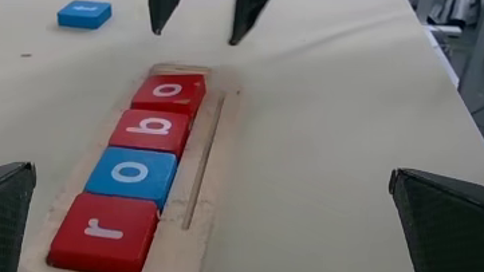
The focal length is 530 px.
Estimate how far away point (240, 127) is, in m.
0.29
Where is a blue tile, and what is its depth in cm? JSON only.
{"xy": [125, 172], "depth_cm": 23.1}
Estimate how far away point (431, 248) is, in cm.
8.9
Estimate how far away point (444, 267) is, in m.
0.09
